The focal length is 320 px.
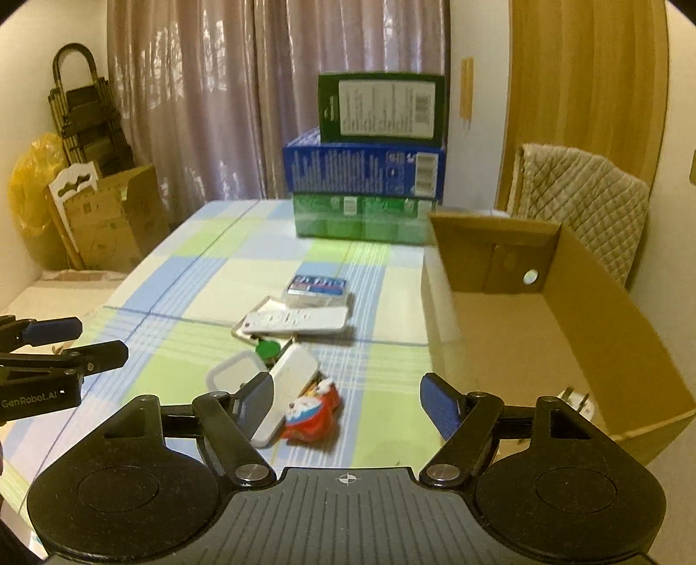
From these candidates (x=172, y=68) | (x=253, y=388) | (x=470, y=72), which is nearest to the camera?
(x=253, y=388)

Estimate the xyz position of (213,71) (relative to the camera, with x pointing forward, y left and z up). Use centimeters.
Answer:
(122.0, 66.6, 114.5)

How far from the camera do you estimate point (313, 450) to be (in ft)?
0.96

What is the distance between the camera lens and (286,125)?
1.38m

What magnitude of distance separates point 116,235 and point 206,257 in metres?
0.80

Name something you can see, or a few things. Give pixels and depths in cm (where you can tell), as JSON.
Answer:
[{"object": "small blue-labelled pack", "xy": [317, 287], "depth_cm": 43.9}, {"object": "red toy", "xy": [311, 412], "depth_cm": 27.9}, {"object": "white remote", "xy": [296, 321], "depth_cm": 40.2}, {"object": "white slab", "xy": [286, 386], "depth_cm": 31.2}, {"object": "white plug", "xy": [576, 401]}, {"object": "white square container", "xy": [232, 373], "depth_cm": 30.9}]

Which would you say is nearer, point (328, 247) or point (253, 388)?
point (253, 388)

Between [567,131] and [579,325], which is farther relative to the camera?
[567,131]

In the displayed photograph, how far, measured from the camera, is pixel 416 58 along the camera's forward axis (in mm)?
1140

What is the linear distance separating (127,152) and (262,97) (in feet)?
3.29

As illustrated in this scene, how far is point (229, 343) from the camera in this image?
41.1cm

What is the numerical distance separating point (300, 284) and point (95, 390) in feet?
1.10

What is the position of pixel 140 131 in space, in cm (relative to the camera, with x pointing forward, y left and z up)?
(144.5, 122.7, 100.5)

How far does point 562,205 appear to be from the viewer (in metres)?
0.61

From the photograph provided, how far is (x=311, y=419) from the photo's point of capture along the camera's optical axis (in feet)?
0.90

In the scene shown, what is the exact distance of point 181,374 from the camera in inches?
14.45

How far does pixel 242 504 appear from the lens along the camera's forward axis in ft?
0.15

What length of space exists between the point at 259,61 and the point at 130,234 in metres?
0.95
